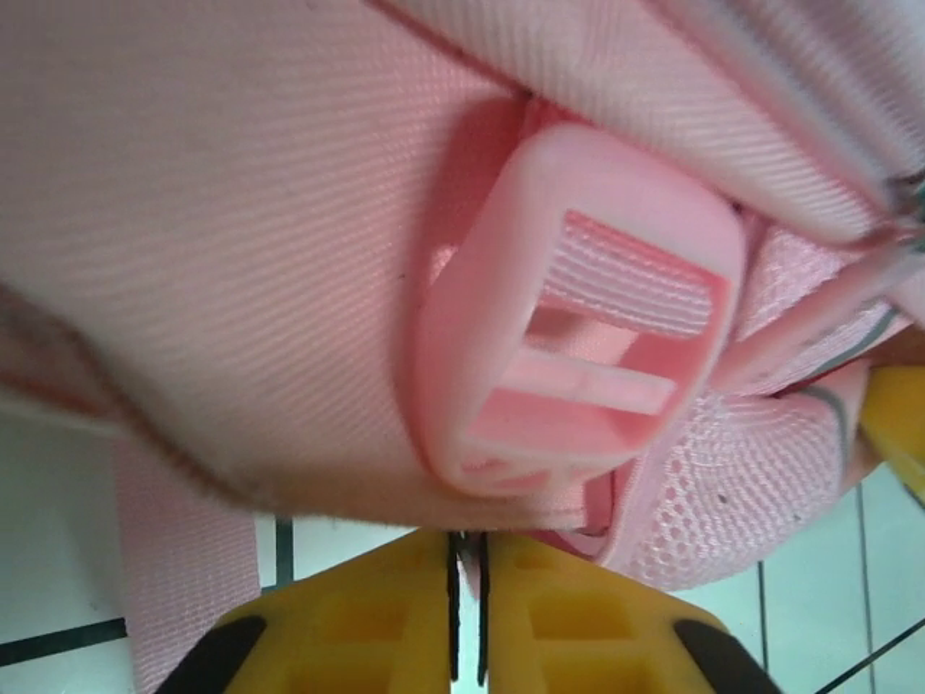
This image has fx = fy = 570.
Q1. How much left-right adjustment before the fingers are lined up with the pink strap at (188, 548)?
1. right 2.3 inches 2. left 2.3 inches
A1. 2

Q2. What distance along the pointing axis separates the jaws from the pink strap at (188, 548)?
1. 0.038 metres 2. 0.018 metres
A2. 2

